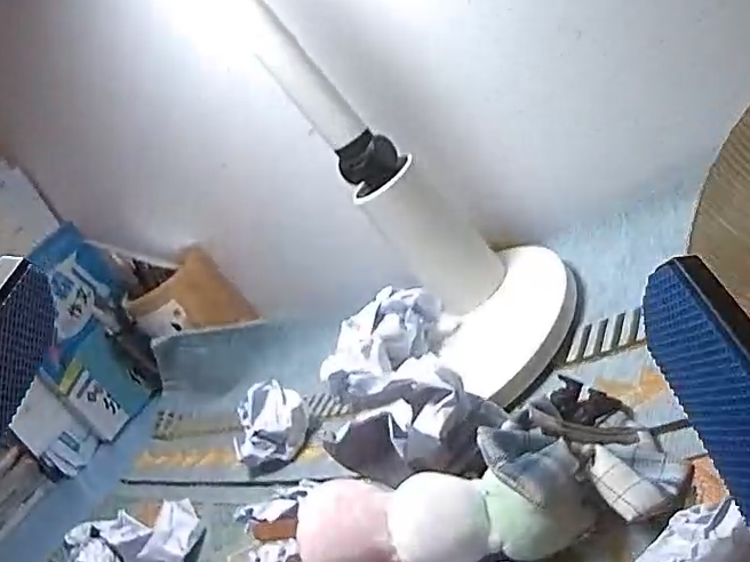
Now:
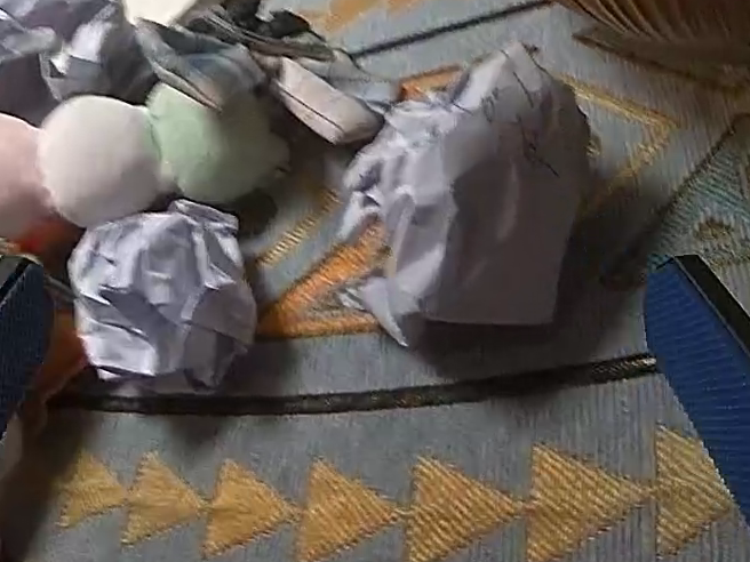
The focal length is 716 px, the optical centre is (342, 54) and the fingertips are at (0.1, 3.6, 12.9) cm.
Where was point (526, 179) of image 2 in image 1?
out of view
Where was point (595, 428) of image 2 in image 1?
out of view
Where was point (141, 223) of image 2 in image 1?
out of view
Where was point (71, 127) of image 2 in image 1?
[418, 503]
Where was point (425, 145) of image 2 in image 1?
[687, 561]
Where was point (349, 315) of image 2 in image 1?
out of view
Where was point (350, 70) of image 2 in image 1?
[650, 450]
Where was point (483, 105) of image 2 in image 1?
[732, 534]
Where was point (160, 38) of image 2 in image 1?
[496, 443]
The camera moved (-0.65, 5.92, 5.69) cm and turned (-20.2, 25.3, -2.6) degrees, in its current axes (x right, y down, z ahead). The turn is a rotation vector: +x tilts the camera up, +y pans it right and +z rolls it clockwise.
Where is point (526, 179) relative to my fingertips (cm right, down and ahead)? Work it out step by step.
In image 1: out of view, so can't triangulate
Depth by eye ≈ 14.5 cm
Right of the camera = (x − centre x) × depth ÷ focal length = (526 − 342) × 14.5 ÷ 716 = 3.7 cm
Down from the camera = (y − centre y) × depth ÷ focal length = (179 − 54) × 14.5 ÷ 716 = 2.5 cm
Offset = (right, down, depth) − fingertips = (3.7, 2.5, 14.5) − (0.1, 3.6, 12.9) = (3.6, -1.1, 1.6) cm
Between the fingers? no
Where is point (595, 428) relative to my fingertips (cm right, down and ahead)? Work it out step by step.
In image 1: out of view, so can't triangulate
Depth by eye ≈ 13.0 cm
Right of the camera ≈ 5.4 cm
Down from the camera ≈ 8.0 cm
Offset = (right, down, depth) − fingertips = (5.4, 8.0, 13.0) − (0.1, 3.6, 12.9) = (5.3, 4.4, 0.1) cm
Between the fingers? no
